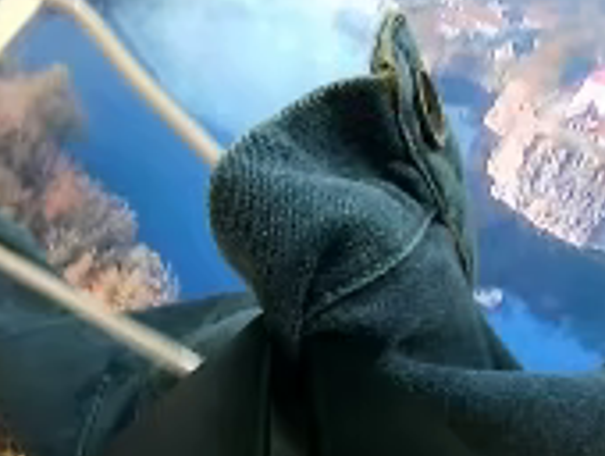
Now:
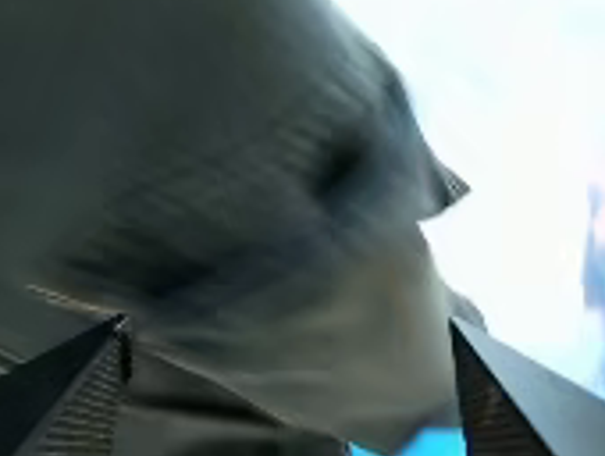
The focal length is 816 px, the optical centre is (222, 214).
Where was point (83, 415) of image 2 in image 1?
on the gripper
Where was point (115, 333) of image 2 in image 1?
on the gripper
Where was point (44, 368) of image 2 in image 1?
on the gripper
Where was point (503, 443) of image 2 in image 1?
on the gripper
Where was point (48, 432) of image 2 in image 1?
on the gripper
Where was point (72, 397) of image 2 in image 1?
on the gripper
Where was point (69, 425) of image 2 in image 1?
on the gripper
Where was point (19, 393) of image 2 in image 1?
on the gripper
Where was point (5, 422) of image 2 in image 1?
on the gripper
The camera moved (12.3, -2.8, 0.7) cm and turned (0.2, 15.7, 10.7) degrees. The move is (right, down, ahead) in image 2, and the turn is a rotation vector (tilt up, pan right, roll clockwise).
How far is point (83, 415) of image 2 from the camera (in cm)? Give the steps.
In image 1: it moves with the camera, so can't triangulate
Depth ~ 13.8 cm
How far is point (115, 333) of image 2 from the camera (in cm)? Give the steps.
In image 1: it moves with the camera, so can't triangulate
Depth ~ 15.2 cm
